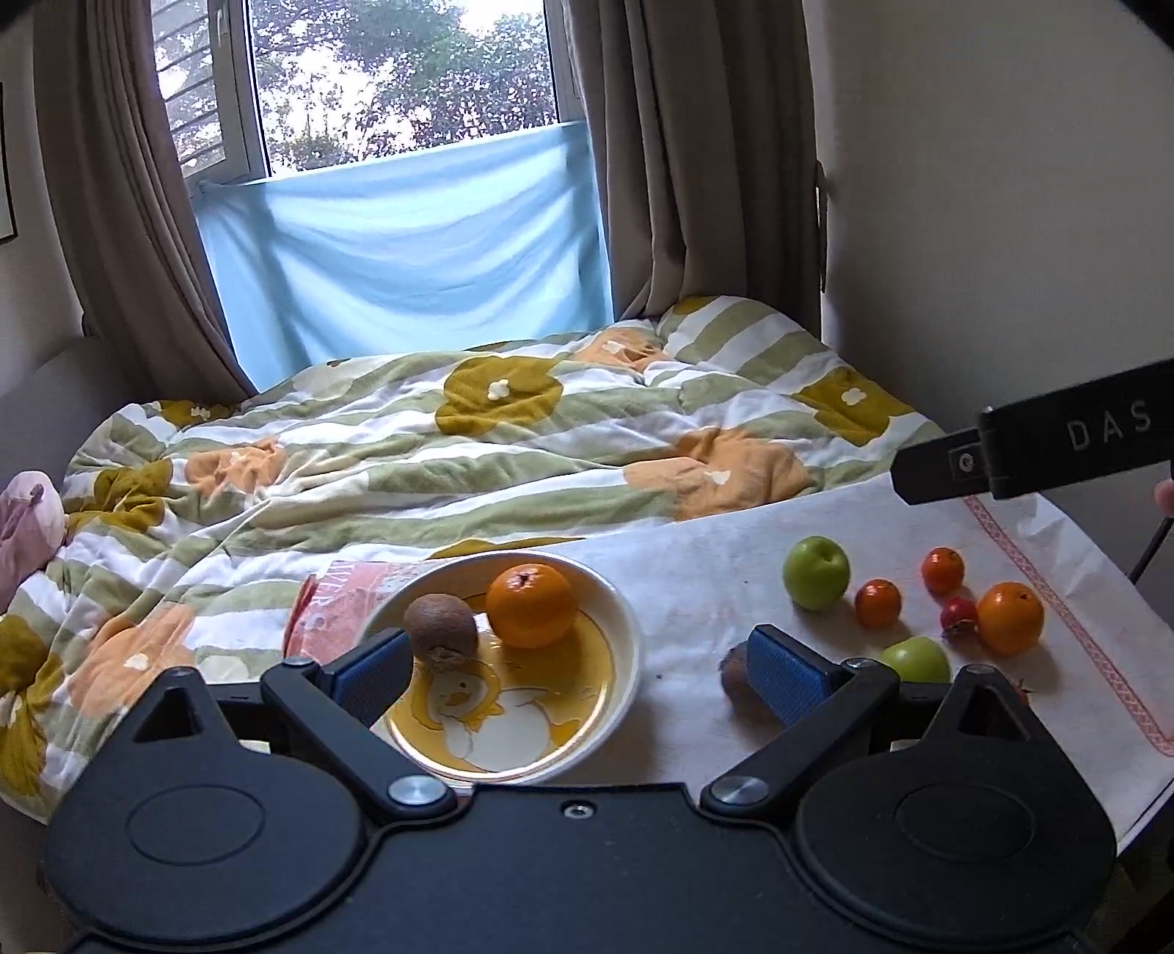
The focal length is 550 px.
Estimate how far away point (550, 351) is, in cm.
129.7
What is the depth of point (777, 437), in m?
0.87
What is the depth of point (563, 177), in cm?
134.2
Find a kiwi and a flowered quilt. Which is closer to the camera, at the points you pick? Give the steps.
Kiwi: pixel (438, 621), depth ~ 35.1 cm
Flowered quilt: pixel (202, 514), depth ~ 88.9 cm
Comparison: 35.1 < 88.9
Closer: kiwi
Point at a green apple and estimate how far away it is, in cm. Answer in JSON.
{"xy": [817, 571], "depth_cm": 36.1}
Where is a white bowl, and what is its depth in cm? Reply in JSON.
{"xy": [467, 577], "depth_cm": 41.7}
